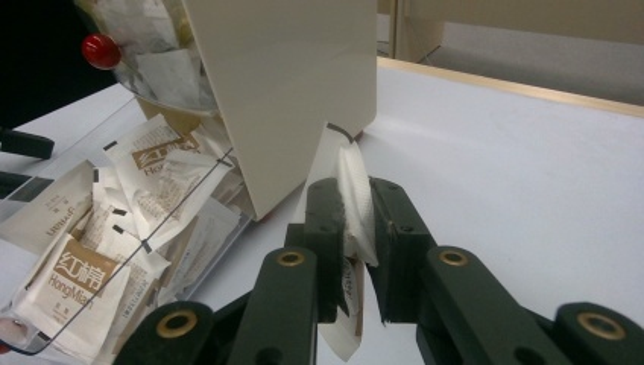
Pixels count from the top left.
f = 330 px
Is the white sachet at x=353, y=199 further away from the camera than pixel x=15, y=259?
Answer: no
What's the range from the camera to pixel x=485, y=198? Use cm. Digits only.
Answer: 25.2
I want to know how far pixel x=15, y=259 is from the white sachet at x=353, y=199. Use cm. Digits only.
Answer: 29.1
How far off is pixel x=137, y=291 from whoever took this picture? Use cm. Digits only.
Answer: 17.5
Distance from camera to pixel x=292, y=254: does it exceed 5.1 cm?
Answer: yes
